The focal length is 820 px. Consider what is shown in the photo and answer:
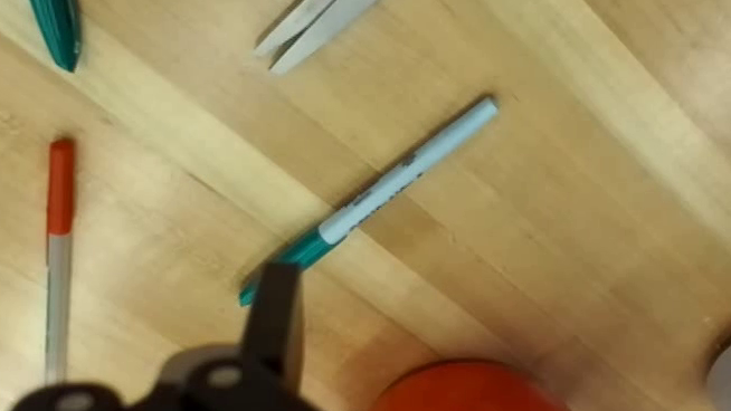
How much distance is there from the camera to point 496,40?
1.023ft

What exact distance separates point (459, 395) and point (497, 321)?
41mm

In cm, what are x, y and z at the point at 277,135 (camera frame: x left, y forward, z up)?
(3.5, 33.0, 2.8)

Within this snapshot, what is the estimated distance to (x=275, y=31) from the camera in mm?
303

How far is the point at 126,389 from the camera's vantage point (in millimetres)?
404

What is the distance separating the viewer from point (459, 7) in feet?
0.997

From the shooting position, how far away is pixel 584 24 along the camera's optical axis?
31.0 centimetres

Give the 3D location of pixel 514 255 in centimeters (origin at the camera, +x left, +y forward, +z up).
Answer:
(-6.7, 36.8, -2.2)

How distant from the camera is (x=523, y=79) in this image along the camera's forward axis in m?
0.322

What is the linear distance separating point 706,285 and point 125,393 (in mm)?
284

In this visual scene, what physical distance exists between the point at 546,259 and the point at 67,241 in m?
0.208

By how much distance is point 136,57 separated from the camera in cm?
30.9

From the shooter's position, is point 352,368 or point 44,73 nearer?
point 44,73

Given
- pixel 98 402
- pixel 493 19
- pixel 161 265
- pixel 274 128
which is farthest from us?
pixel 161 265

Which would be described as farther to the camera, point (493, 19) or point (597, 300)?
point (597, 300)

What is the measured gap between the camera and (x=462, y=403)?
0.363m

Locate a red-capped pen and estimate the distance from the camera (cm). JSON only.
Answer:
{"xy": [59, 246], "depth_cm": 34.3}

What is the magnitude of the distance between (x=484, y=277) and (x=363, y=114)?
101 millimetres
